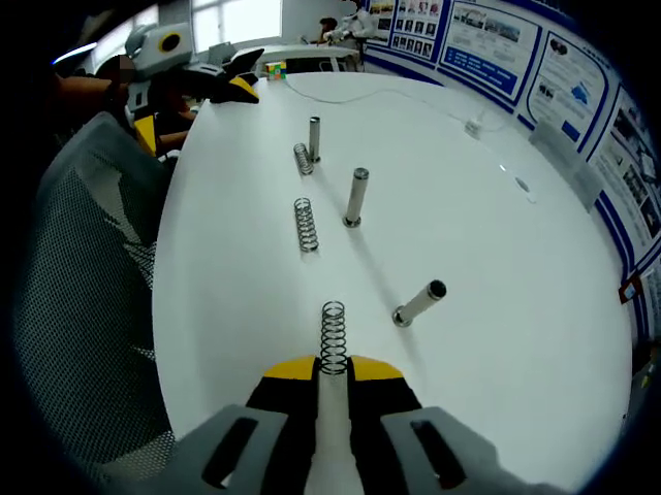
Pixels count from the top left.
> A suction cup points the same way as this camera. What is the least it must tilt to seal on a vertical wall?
57°
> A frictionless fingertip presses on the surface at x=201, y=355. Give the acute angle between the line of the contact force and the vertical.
0°
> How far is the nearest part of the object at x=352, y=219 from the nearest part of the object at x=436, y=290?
8.3 cm
